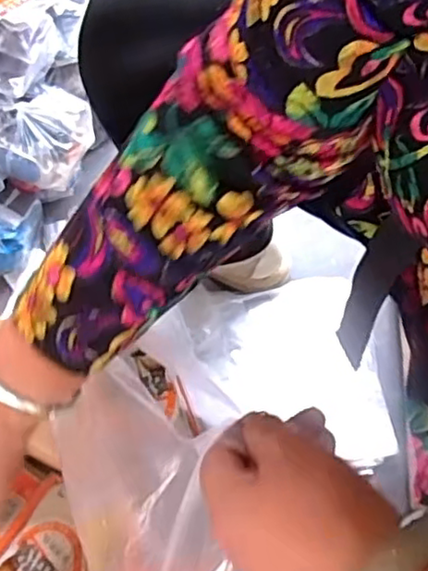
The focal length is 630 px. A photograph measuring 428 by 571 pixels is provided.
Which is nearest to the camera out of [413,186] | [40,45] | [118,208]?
[413,186]

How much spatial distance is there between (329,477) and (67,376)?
14.9 centimetres

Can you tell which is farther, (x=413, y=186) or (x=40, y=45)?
(x=40, y=45)

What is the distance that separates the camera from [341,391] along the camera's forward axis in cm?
75.6

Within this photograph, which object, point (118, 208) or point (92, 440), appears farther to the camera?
point (92, 440)

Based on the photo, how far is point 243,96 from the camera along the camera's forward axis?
0.296 m

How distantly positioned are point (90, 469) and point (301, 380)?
13.07 inches

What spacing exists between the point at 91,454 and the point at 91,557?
6.6 cm

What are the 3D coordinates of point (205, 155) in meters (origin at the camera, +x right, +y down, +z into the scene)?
(-0.004, -0.066, 0.314)

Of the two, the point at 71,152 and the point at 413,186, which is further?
the point at 71,152

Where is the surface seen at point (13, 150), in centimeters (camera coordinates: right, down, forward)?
(-23.6, -15.8, 71.1)

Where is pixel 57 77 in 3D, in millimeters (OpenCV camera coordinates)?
(-204, -271, 782)

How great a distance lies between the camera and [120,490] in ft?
1.584

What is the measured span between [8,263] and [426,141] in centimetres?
61.6

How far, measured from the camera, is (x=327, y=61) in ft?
0.827

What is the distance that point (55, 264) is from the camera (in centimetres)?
34.6

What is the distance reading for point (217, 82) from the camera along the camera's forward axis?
299 millimetres

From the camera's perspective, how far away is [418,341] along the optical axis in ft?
1.217

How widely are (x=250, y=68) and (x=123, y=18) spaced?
0.146 metres

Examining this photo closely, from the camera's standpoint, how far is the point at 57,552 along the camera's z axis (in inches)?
21.51

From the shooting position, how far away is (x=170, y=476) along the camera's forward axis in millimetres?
404

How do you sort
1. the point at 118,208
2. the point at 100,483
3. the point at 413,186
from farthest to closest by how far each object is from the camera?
the point at 100,483, the point at 118,208, the point at 413,186

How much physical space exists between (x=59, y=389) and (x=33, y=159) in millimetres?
434
